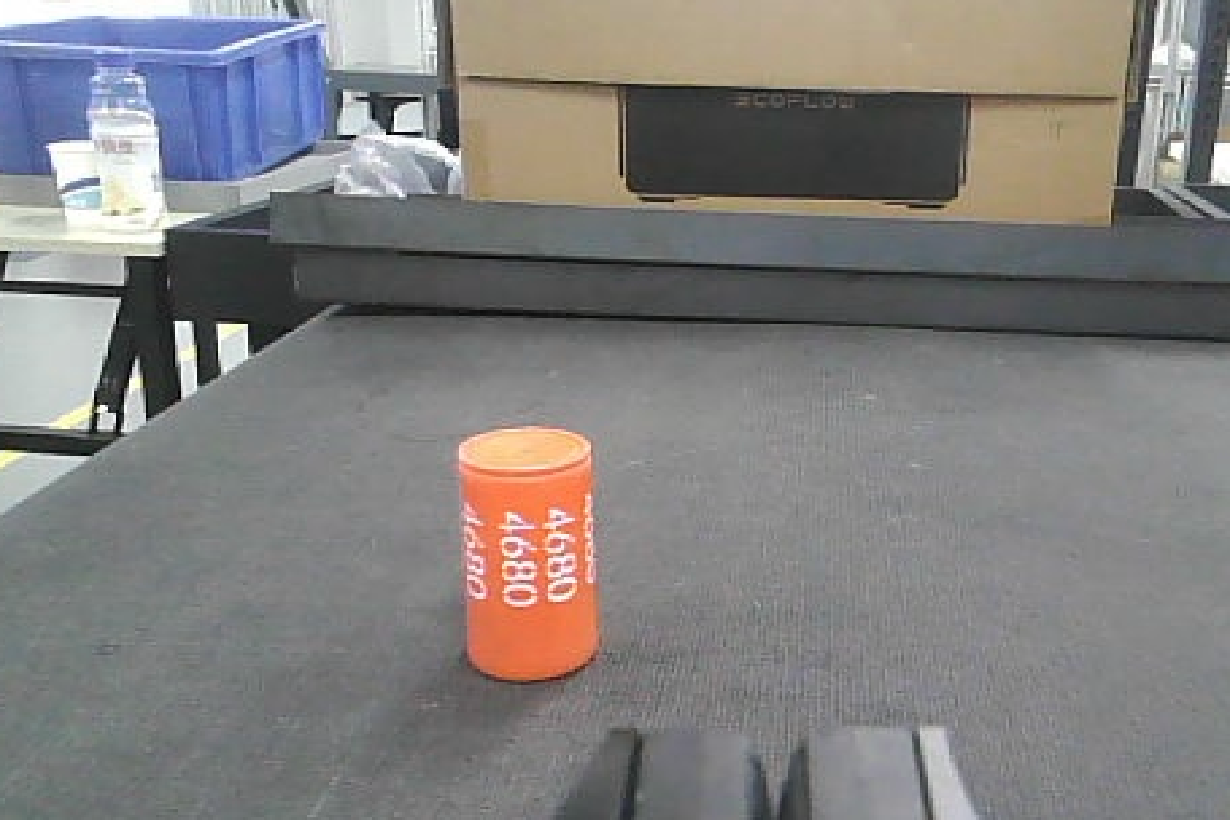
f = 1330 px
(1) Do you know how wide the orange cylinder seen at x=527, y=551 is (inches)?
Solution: I'd put it at 1.7 inches.
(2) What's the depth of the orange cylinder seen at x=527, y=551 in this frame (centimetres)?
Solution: 43.8 centimetres or so.
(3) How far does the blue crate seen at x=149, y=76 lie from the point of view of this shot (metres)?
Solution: Around 1.453 metres.
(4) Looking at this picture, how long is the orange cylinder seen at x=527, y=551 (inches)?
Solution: It comes to about 3.4 inches.
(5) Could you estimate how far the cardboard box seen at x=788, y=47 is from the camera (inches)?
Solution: Roughly 35.2 inches from the viewpoint.
